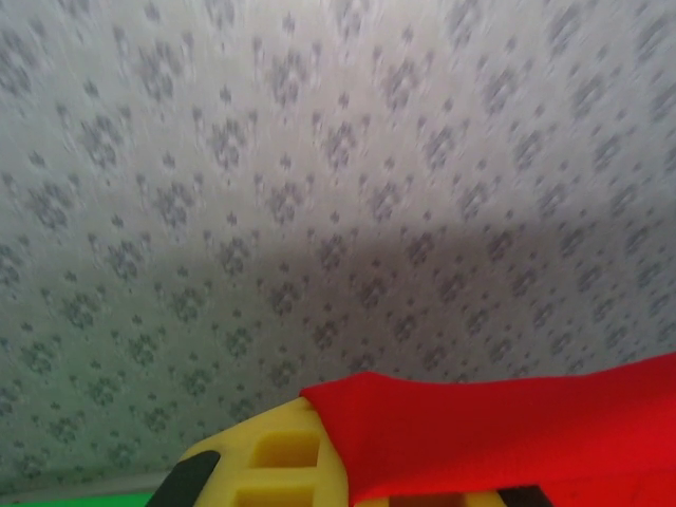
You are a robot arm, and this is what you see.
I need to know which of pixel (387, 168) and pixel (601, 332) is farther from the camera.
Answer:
Pixel (601, 332).
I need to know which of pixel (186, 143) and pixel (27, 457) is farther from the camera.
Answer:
Pixel (27, 457).
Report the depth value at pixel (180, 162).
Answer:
41.4 centimeters.
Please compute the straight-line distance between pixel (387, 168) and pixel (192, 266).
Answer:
24.8 centimeters.
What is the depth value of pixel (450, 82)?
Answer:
43.6 centimeters.
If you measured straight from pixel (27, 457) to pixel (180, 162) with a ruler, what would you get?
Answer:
47.8 centimeters.
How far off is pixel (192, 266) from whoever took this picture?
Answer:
47.4 centimeters.
